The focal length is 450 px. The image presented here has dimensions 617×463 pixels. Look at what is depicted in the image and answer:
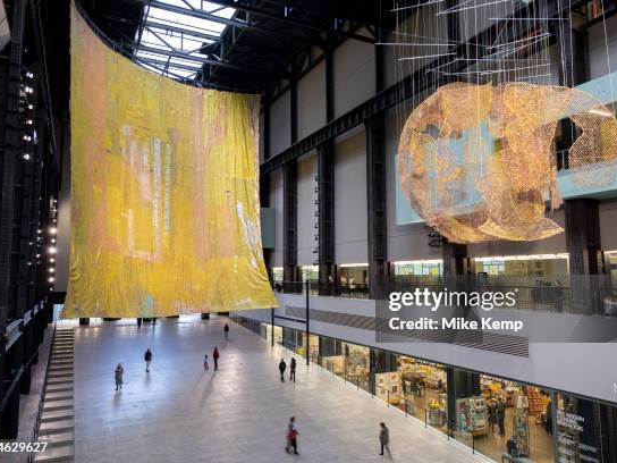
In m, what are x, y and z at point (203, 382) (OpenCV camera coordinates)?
(-4.92, 7.10, 21.13)

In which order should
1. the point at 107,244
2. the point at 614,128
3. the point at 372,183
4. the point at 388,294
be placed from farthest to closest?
1. the point at 372,183
2. the point at 388,294
3. the point at 107,244
4. the point at 614,128

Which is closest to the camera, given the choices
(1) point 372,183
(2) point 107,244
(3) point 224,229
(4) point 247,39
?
(2) point 107,244

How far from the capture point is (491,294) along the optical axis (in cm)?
1460

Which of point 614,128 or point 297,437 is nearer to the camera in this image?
point 614,128

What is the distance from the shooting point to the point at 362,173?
86.5 ft

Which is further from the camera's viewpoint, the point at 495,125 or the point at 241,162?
the point at 241,162

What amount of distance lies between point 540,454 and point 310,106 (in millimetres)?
24973

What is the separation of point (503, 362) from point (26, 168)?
661 inches

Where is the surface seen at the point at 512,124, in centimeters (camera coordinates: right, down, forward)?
(362, -190, 795)

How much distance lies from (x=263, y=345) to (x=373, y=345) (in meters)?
13.2

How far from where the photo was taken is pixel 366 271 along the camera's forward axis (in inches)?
1058

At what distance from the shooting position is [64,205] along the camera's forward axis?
37.5 metres

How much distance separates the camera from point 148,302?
47.4 feet

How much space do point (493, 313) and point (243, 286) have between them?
8.81 metres

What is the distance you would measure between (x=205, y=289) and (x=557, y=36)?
577 inches

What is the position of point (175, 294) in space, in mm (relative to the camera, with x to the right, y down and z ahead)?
(-4497, 2126, 15219)

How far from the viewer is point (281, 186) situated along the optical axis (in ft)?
121

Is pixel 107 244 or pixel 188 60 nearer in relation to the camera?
pixel 107 244

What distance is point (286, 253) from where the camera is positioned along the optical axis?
3443 cm

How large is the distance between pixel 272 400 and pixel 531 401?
1000cm

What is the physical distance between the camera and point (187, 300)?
15.5 metres

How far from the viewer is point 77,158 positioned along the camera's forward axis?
42.2ft
